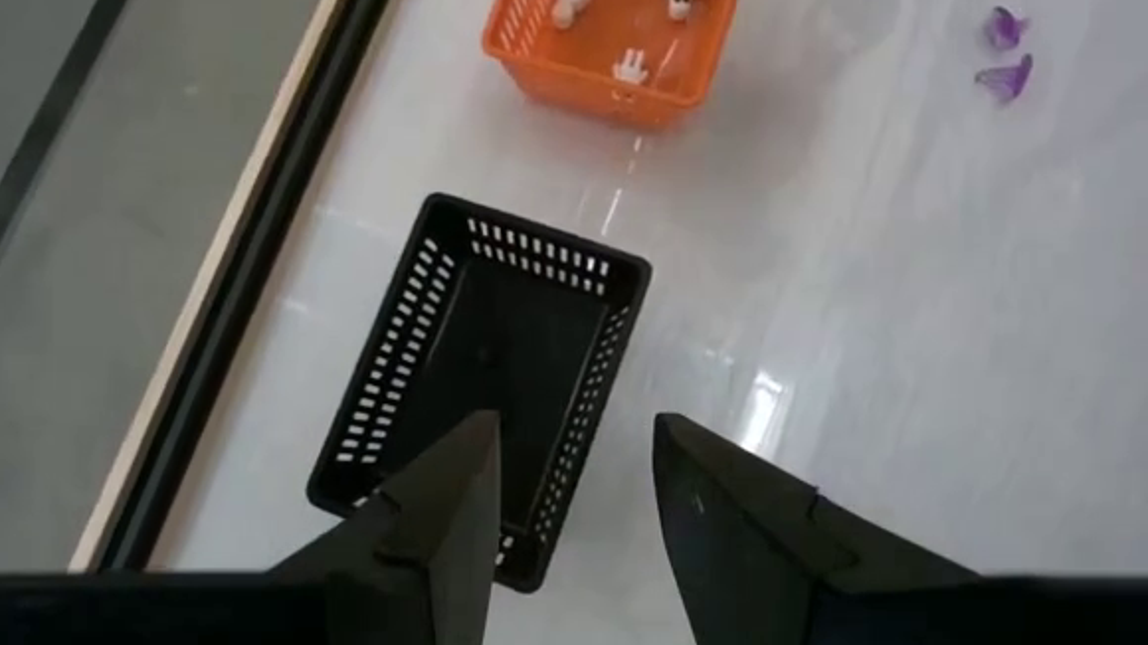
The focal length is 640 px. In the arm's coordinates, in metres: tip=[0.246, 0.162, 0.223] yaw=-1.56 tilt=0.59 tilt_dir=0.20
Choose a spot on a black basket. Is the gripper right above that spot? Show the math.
Black basket: at (485, 370)
Where the gripper would land: (597, 466)
Gap right in the image ≈ -0.057 m
Gap up in the image ≈ 0.050 m
Image right, in the arm's axes = (cos(yaw), sin(yaw)) = (cos(-1.56), sin(-1.56)) = (0.011, -1.000)
Image up, in the arm's axes = (-sin(yaw), cos(yaw)) = (1.000, 0.011)
Move = gap right * image right + gap up * image up = -0.057 * (0.011, -1.000) + 0.050 * (1.000, 0.011) = (0.049, 0.058) m
Goal = tip + move = (0.246, 0.162) + (0.049, 0.058) = (0.295, 0.220) m
Distance to move = sqrt(0.049^2 + 0.058^2) = 0.076 m
Lined up (within 0.02 m)? 0.076 >= 0.02, so no
